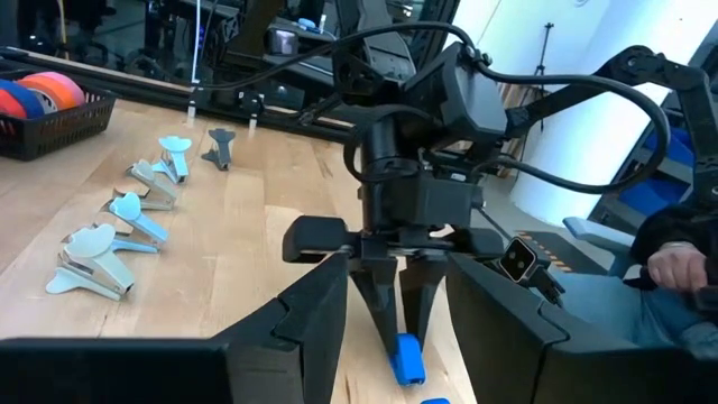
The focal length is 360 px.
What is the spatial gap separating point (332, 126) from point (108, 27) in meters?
2.911

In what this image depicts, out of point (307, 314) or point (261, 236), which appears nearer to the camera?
point (307, 314)

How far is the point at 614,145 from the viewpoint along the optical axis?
261.9cm

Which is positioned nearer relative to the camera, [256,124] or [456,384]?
[456,384]

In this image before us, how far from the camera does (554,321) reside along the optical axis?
0.065 metres

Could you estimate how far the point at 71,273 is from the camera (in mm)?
262

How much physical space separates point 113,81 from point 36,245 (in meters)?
0.481

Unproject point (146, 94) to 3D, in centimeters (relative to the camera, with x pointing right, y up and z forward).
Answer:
(-38.5, 19.8, 64.1)

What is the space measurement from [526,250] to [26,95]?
1.958ft

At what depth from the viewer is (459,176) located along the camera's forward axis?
0.876 meters

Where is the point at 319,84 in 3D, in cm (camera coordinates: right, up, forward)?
(-13.5, 37.9, 113.5)

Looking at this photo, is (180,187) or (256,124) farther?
(256,124)

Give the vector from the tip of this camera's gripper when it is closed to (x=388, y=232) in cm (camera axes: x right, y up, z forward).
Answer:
(1.1, -0.2, 17.9)

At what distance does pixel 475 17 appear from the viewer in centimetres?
327.9

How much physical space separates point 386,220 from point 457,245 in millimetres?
76

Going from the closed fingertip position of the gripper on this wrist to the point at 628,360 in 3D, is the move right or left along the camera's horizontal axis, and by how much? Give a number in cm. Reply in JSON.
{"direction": "right", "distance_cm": 2.1}

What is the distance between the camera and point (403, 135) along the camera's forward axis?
0.303 m

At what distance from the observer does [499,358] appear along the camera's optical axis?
7.2 cm

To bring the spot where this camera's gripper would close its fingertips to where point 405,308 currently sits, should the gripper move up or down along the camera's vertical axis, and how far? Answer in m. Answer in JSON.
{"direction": "down", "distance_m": 0.070}

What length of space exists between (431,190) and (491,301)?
18.7 centimetres

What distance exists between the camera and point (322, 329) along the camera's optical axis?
0.234 ft

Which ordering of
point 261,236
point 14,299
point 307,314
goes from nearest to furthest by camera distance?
point 307,314, point 14,299, point 261,236

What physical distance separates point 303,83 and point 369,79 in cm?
90.3

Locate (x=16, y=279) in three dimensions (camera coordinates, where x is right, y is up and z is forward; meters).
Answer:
(-0.247, -0.053, 0.256)

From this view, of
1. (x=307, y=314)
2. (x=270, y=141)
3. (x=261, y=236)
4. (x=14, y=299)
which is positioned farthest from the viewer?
(x=270, y=141)

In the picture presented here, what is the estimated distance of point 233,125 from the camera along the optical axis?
0.676 meters

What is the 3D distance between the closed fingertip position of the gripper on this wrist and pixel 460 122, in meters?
0.181
